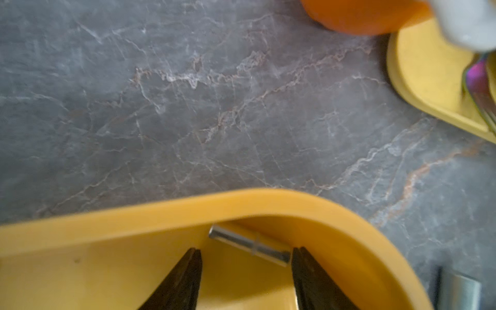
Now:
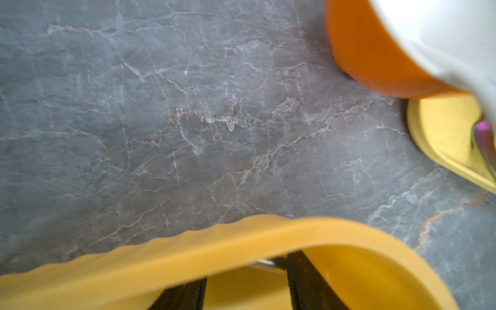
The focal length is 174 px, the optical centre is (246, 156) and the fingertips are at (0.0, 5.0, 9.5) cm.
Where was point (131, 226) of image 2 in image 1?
[98, 185]
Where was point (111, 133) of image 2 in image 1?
[72, 96]
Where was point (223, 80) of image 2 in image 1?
[183, 37]
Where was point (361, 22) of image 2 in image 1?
out of view
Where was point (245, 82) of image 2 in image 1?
[206, 38]
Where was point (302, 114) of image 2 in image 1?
[269, 67]
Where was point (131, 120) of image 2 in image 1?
[91, 82]
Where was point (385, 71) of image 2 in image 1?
out of view
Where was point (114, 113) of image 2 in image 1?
[74, 76]
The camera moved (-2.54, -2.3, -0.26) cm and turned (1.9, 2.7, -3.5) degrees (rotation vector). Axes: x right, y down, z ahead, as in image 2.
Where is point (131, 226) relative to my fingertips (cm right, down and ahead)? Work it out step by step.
Match in image 1: (98, 185)
Lens distortion: small
Without the rotation = (98, 185) rotated by (-1.9, -2.7, 3.5) degrees = (81, 183)
Parallax in x = 81 - 131 = -50 px
Pixels from centre = 81 - 246 = -165 px
Depth = (focal length · move right - pixels from centre · move ahead) / parallax = (174 · (-2.54) - (-165) · (-0.26)) / (-50) = (-441.96 - 42.9) / (-50) = -484.86 / (-50) = 9.7 cm
Right of the camera ≈ -6.4 cm
Down from the camera ≈ 3.6 cm
Offset = (right, down, depth) - fingertips = (-6.4, 3.6, 9.7) - (0.0, 5.0, 9.5) = (-6.4, -1.4, 0.2) cm
Between the fingers? no
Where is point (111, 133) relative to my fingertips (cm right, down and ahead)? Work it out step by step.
Match in image 1: (72, 96)
Lens distortion: small
Without the rotation = (72, 96) rotated by (-1.9, -2.7, 3.5) degrees = (61, 88)
Parallax in x = 61 - 111 = -50 px
Pixels from centre = 61 - 246 = -185 px
Depth = (focal length · move right - pixels from centre · move ahead) / parallax = (174 · (-2.54) - (-185) · (-0.26)) / (-50) = (-441.96 - 48.1) / (-50) = -490.06 / (-50) = 9.8 cm
Right of the camera = (x - centre x) · depth / focal length = (111 - 246) · 9.8 / 174 = -7.6 cm
Down from the camera = (y - centre y) · depth / focal length = (133 - 156) · 9.8 / 174 = -1.3 cm
Offset = (right, down, depth) - fingertips = (-7.6, -1.3, 9.8) - (0.0, 5.0, 9.5) = (-7.6, -6.3, 0.3) cm
Between the fingers? no
